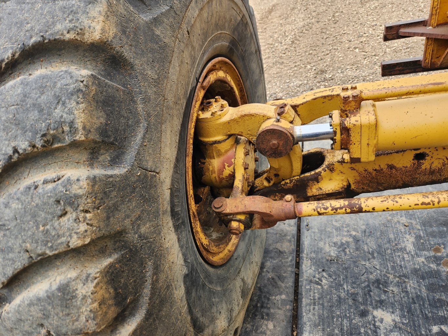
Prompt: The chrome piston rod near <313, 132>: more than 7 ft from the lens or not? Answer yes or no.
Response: no

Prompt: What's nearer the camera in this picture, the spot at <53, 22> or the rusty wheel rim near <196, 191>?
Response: the spot at <53, 22>

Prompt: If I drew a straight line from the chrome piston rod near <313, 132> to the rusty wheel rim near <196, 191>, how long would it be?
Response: roughly 1.6 ft

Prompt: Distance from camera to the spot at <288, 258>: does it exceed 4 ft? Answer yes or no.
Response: yes

